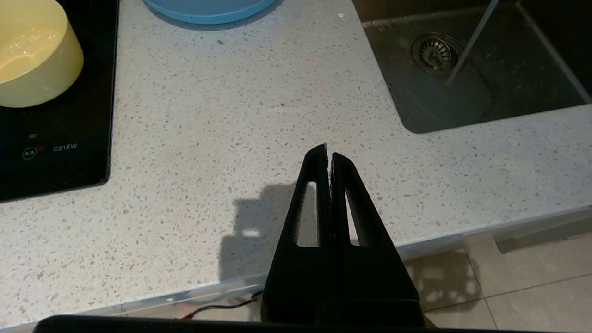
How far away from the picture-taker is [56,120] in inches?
11.83

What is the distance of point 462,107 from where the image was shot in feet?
1.087

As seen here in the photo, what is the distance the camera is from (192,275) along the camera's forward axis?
247 millimetres

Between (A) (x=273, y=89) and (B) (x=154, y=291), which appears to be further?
(A) (x=273, y=89)

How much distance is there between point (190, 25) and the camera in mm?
358

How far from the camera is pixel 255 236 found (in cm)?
26.1

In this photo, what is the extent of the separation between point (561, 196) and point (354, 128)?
201mm

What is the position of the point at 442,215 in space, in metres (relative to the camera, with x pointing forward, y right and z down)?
(0.270, 0.131, 0.040)

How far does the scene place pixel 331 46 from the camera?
13.77 inches

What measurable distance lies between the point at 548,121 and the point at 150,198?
0.411 m

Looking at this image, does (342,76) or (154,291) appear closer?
(154,291)

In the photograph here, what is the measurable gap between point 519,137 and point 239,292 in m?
0.321

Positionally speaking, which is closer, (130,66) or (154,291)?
(154,291)

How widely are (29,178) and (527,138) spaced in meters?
0.487

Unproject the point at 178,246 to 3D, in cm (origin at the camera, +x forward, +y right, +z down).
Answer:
(25.7, -10.2, 6.5)

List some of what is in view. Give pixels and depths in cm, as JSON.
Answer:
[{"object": "yellow bowl", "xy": [32, 51], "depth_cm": 32.0}]

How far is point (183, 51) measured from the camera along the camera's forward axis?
342mm

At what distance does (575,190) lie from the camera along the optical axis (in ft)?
0.920
